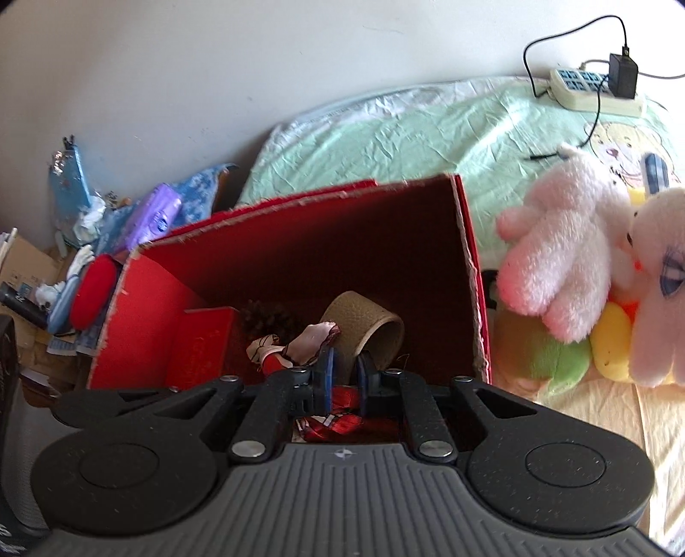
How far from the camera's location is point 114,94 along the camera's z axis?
51.1 centimetres

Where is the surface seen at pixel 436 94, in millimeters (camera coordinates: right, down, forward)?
(156, -310, 463)

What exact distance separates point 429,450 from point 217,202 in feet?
1.984

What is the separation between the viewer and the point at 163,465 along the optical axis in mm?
45

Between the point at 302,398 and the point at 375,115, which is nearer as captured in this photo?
the point at 302,398

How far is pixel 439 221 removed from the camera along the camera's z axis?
21.5cm

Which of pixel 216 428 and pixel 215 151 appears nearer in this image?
pixel 216 428

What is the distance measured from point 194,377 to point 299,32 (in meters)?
0.546

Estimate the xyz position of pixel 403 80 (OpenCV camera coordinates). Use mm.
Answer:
(106, -356, 492)

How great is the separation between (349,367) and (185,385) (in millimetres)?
214

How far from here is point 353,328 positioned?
15.1 centimetres

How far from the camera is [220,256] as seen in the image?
0.276m

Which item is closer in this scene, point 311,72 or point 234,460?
point 234,460

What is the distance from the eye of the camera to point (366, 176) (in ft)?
1.364

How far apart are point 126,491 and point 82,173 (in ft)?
3.168

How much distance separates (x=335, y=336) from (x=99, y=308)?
23.17 inches

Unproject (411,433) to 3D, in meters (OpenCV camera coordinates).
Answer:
(0.014, 0.033, 0.061)

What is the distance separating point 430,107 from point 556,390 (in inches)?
17.95

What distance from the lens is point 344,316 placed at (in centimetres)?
15.7

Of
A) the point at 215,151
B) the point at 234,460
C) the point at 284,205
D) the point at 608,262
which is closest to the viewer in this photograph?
the point at 234,460

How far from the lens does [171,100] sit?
1.797ft

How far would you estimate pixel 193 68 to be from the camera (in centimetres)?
48.7

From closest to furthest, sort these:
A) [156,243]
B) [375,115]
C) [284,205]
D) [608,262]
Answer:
[608,262], [284,205], [156,243], [375,115]
